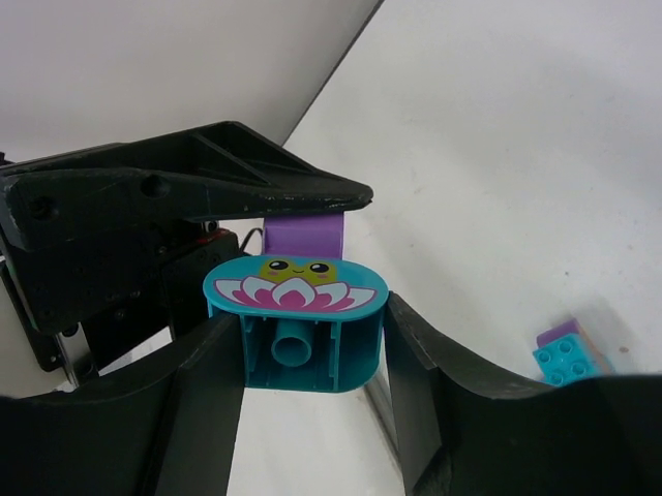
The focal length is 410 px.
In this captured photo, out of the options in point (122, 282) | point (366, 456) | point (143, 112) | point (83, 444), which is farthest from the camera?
point (143, 112)

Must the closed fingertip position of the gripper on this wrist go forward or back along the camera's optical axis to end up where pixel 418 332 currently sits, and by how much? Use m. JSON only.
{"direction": "back", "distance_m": 0.045}

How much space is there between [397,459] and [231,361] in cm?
37.1

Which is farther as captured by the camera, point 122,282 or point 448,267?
point 448,267

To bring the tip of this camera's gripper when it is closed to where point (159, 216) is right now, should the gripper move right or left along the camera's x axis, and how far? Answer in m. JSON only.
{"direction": "left", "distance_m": 0.055}

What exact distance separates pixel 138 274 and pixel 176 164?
48 millimetres

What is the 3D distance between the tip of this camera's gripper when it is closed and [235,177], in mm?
63

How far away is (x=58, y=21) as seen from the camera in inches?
20.33

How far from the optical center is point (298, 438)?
532mm

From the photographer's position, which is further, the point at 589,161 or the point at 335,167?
the point at 335,167

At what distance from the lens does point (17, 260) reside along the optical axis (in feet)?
0.437

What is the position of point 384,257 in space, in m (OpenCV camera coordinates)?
(0.061, 0.008, 0.485)

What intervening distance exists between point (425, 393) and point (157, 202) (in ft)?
0.353

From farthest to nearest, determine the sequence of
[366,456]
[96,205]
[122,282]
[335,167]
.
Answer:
[335,167] > [366,456] > [122,282] > [96,205]

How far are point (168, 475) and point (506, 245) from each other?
1.205 feet

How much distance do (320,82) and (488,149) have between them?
1.378 ft

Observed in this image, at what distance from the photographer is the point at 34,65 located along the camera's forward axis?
53.7cm

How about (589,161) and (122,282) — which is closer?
(122,282)

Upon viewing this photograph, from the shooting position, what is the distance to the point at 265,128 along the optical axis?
76.0cm

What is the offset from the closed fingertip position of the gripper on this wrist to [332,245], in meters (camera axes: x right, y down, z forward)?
(0.005, -0.021, 0.013)

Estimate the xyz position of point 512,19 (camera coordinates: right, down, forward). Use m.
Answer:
(0.186, -0.241, 0.420)

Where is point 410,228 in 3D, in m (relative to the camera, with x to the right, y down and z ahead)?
(0.088, -0.025, 0.465)

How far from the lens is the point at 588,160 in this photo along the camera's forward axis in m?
0.344

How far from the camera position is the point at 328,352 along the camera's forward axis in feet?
0.470

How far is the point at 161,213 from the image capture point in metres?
0.142

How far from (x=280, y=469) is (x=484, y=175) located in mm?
453

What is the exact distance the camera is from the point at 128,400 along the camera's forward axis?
6.1cm
